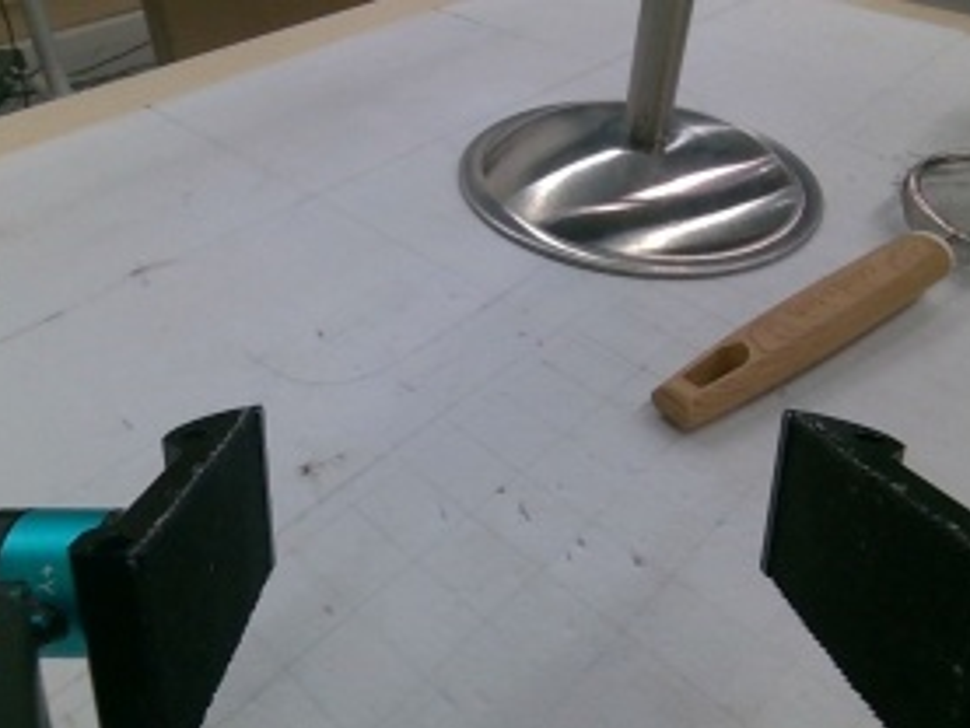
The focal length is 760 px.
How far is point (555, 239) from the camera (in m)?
0.284
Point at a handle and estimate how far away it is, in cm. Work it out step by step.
Pixel: (849, 302)
Edge pixels: (785, 299), (822, 359)
Size in the image = √((822 − 785)² + (359 − 299)²) = 70 px
Real size ≈ 2.1 cm
Depth = focal length × real size / size in the image = 760 × 2.1 / 70 = 22.8 cm
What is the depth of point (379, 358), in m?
0.242
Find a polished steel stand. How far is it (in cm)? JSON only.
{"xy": [632, 187], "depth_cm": 30.3}
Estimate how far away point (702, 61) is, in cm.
42.3
